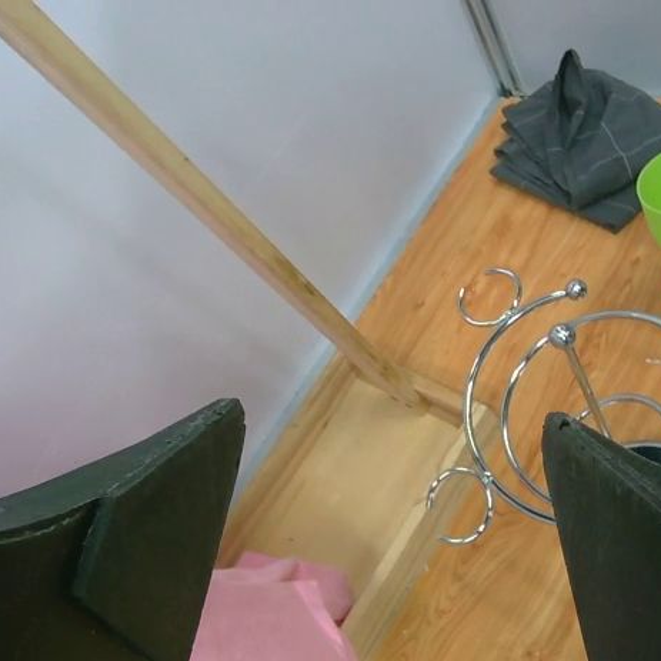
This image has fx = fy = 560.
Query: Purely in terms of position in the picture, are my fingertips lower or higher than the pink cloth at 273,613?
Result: The fingertips are higher in the picture.
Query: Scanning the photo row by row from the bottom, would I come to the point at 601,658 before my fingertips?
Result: Yes.
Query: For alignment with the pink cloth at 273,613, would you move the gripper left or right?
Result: Left.
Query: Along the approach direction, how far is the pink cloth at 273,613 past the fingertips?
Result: It's 0.8 in.
